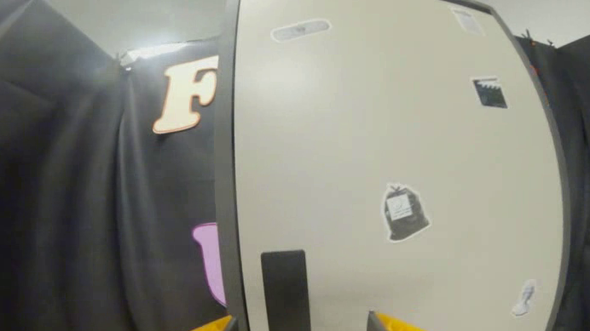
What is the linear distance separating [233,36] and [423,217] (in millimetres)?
286

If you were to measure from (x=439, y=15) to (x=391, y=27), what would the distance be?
92 millimetres

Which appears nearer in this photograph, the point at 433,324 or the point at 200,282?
the point at 433,324

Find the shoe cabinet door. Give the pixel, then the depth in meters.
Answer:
(384,145), 0.233 meters

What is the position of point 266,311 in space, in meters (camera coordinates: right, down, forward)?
(-0.025, 0.137, 0.199)

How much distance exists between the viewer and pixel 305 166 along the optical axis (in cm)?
23.0

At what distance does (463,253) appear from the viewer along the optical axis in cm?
20.6

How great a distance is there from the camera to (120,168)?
77.7 cm

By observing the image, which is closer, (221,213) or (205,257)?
(221,213)

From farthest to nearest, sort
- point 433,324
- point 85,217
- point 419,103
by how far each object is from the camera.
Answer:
1. point 85,217
2. point 419,103
3. point 433,324

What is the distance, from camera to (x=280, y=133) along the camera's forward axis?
0.785ft

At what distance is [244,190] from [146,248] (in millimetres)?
686

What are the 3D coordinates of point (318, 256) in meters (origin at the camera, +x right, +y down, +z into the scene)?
(0.019, 0.083, 0.210)

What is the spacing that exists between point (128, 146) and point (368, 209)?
0.87m

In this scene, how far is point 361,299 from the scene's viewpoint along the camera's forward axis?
199 mm

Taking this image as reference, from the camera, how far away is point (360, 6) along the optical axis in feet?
0.93

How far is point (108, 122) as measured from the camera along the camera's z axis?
78.6 centimetres

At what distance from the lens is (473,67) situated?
10.10 inches
